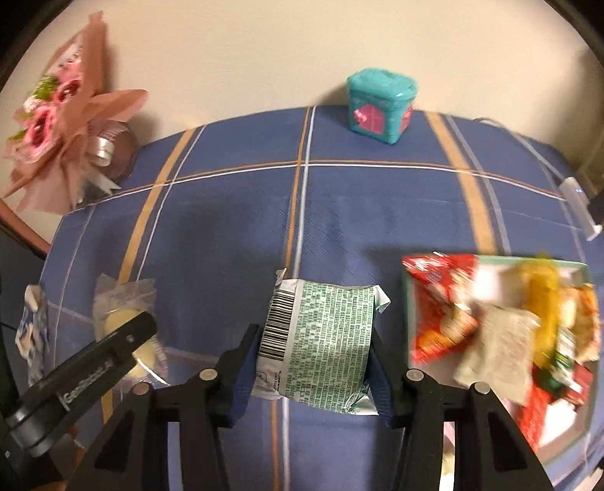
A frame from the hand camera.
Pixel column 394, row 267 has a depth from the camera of 0.194 metres.
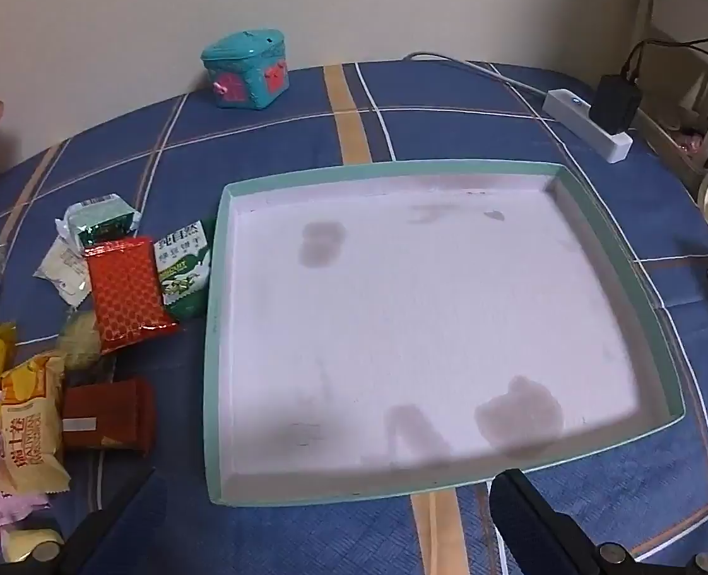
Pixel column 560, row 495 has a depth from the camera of 0.179 metres.
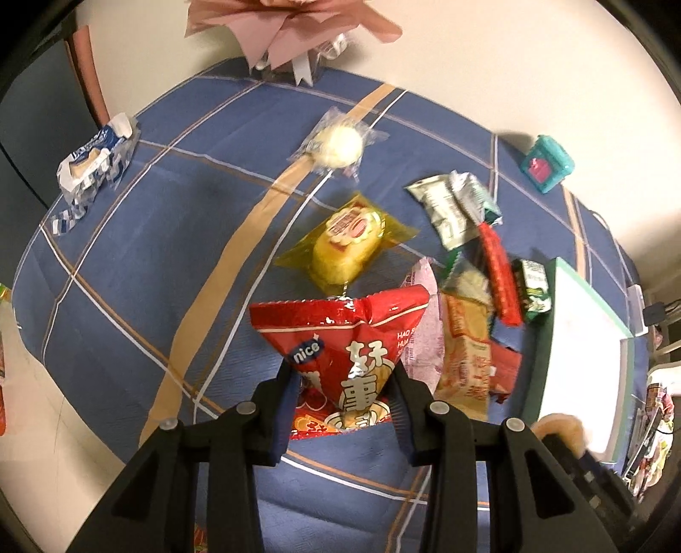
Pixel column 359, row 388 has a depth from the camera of 0.090 metres.
